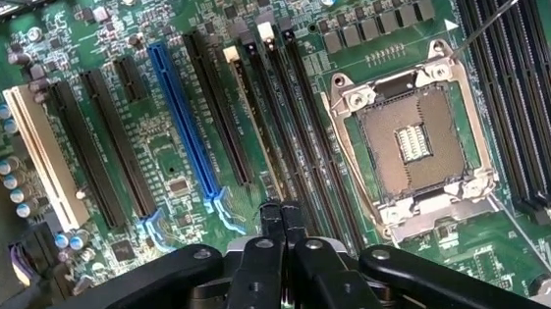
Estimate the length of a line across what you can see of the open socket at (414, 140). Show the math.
Real size: about 7.7 cm
Edge pixels: (347, 164), (479, 119)
Size in pixels = sqrt((479 - 347)^2 + (164 - 119)^2) = 139 px
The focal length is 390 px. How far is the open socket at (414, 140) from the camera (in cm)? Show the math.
Distance = focal length * real size / size in pixels = 390 * 7.7 / 139 = 21.6 cm
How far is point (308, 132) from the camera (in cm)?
21.6
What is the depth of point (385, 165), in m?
0.217
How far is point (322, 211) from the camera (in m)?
0.221
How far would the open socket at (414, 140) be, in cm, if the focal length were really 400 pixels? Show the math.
Distance = focal length * real size / size in pixels = 400 * 7.7 / 139 = 22.2 cm
